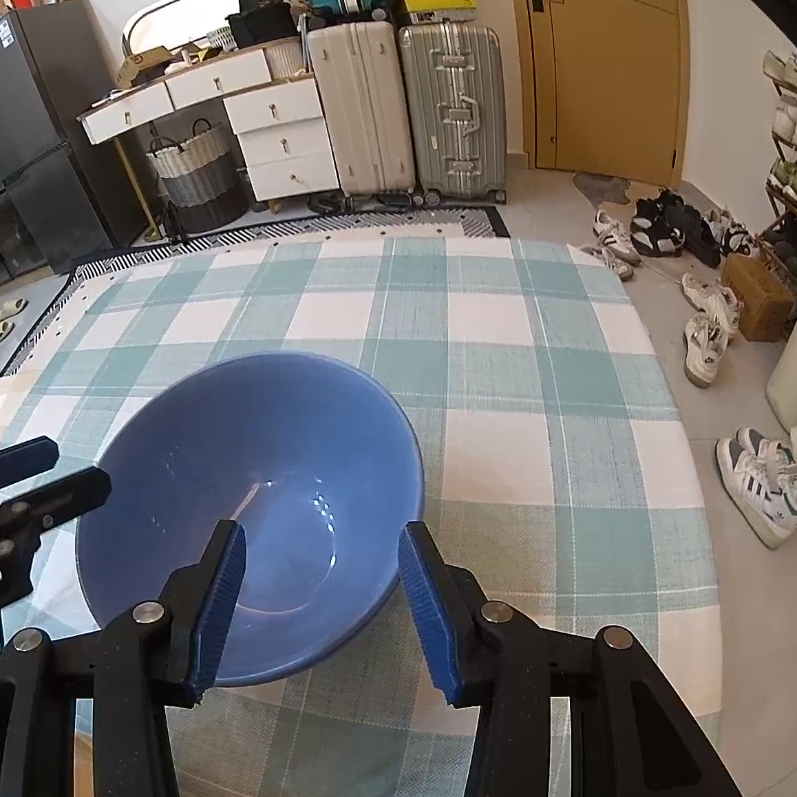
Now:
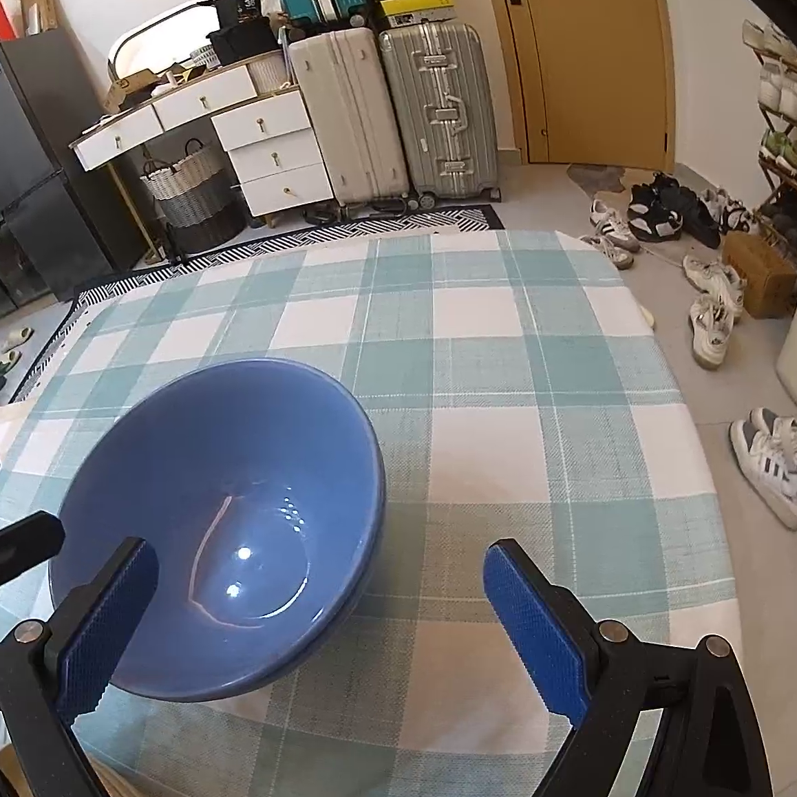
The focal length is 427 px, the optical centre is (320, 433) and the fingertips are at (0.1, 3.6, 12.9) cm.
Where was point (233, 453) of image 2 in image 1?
[264, 443]
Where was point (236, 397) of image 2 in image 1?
[271, 388]
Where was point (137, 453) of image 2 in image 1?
[165, 437]
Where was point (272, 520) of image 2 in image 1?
[299, 511]
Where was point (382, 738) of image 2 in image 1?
[394, 720]
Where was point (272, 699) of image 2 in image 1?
[289, 682]
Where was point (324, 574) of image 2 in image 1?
[354, 566]
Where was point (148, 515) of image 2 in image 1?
[172, 499]
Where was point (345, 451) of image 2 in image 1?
[382, 449]
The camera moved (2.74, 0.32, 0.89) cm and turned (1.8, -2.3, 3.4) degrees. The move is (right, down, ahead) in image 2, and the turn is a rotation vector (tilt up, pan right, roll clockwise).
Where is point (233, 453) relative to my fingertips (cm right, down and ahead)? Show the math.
Same point in image 1: (264, 443)
Lens distortion: small
Without the rotation = (264, 443) rotated by (-1.8, 2.3, -3.4) degrees = (282, 459)
Parallax in x = 282 - 233 = 49 px
Pixels from centre = 282 - 320 = -38 px
Depth = (focal length * move right - pixels from centre * move ahead) / parallax = (427 * 2.74 - (-38) * 0.89) / 49 = (1169.98 - (-33.82)) / 49 = 1203.8 / 49 = 24.6 cm
Right of the camera = (x - centre x) * depth / focal length = (233 - 320) * 24.6 / 427 = -5.0 cm
Down from the camera = (y - centre y) * depth / focal length = (453 - 433) * 24.6 / 427 = 1.2 cm
From the fingertips = (right, down, depth) - fingertips = (-5.0, 1.2, 24.6) - (0.1, 3.6, 12.9) = (-5.1, -2.4, 11.7) cm
If I closed now, would that point be between the fingertips? no
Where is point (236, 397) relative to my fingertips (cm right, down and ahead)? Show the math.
Same point in image 1: (271, 388)
Lens distortion: small
Without the rotation = (271, 388) rotated by (-1.8, 2.3, -3.4) degrees = (286, 404)
Parallax in x = 286 - 236 = 50 px
Pixels from centre = 286 - 320 = -34 px
Depth = (focal length * move right - pixels from centre * move ahead) / parallax = (427 * 2.74 - (-34) * 0.89) / 50 = (1169.98 - (-30.26)) / 50 = 1200.24 / 50 = 24.0 cm
Right of the camera = (x - centre x) * depth / focal length = (236 - 320) * 24.0 / 427 = -4.7 cm
Down from the camera = (y - centre y) * depth / focal length = (397 - 433) * 24.0 / 427 = -2.0 cm
From the fingertips = (right, down, depth) - fingertips = (-4.7, -2.0, 24.0) - (0.1, 3.6, 12.9) = (-4.8, -5.6, 11.1) cm
If I closed now, would that point be between the fingertips? no
